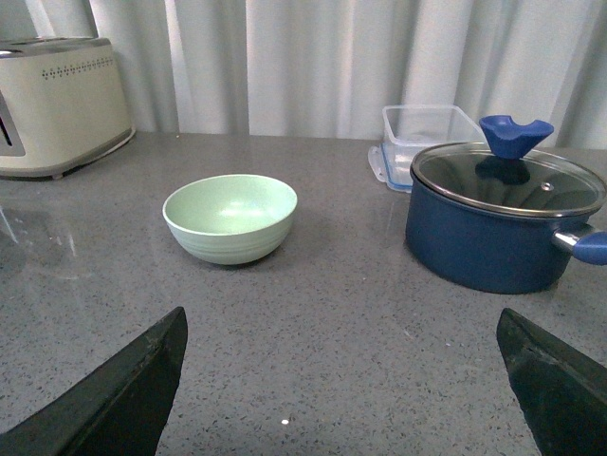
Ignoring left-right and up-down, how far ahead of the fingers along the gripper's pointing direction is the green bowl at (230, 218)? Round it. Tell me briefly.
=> Estimated 31 cm.
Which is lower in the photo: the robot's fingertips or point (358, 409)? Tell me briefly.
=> In the photo, point (358, 409) appears lower than the robot's fingertips.
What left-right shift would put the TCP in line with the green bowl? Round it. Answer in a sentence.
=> My estimate is 9 cm left.
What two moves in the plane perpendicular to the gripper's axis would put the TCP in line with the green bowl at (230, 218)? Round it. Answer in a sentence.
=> It's 9 cm left and 13 cm down in the gripper's frame.
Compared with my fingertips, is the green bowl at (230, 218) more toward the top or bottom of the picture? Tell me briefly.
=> The green bowl at (230, 218) is closer to the top edge than the fingertips.
